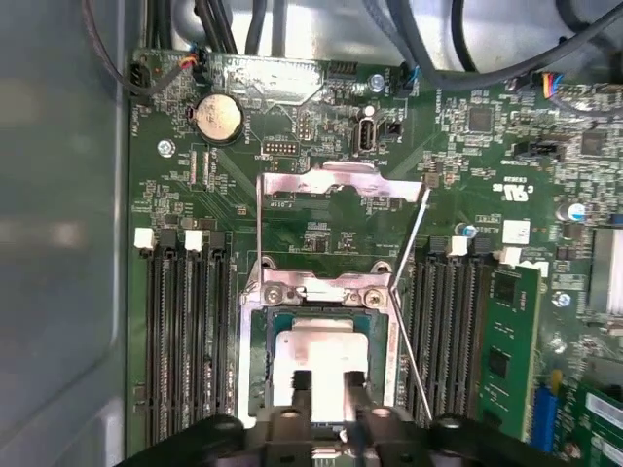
Give the true size of the green card seen at (511, 360) along its longest axis. Round it.
3 in

The green card seen at (511, 360) — depth? Round it.
7 in

